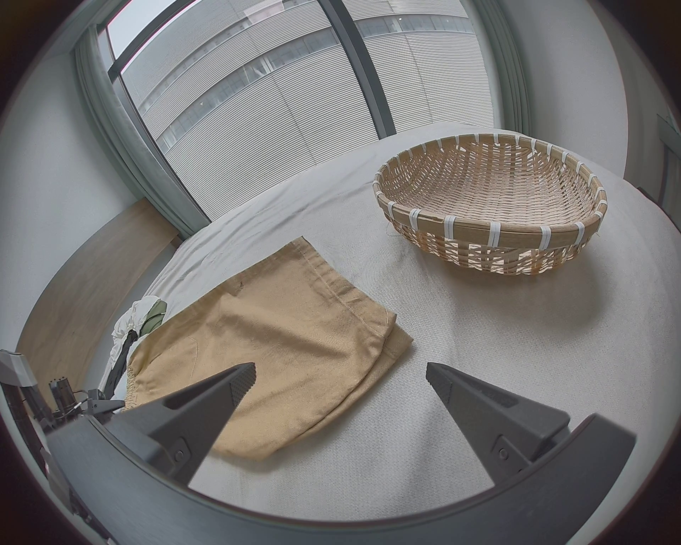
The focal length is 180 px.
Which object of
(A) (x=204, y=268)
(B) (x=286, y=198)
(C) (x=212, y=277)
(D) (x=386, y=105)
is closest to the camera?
(C) (x=212, y=277)

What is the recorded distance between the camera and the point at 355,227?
31.3cm

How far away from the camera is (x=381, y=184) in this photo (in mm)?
224

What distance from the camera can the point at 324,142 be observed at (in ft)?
3.247

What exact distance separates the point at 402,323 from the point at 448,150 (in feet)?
0.975

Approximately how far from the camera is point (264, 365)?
0.183 meters

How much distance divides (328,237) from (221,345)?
0.804 feet

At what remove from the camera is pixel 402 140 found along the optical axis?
0.697 metres

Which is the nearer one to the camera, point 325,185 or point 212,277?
point 212,277

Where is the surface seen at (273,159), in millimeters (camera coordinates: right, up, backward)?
(-417, 719, -1016)

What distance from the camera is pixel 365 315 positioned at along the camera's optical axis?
17.7cm

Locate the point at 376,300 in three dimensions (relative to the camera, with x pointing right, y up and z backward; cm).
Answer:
(3.9, -2.9, -19.2)

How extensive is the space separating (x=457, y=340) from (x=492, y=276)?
7.8cm

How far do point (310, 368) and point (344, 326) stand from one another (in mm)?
53

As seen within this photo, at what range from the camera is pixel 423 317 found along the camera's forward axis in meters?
0.157

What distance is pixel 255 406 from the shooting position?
0.142 meters

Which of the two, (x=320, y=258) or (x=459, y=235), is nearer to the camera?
(x=459, y=235)

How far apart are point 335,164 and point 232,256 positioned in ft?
2.017

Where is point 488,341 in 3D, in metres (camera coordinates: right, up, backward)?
(0.120, -0.055, -0.117)

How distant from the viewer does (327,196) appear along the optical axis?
0.473 m

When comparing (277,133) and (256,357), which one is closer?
(256,357)

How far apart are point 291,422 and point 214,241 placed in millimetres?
786

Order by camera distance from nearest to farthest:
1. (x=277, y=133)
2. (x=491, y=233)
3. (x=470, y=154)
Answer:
(x=491, y=233) → (x=470, y=154) → (x=277, y=133)
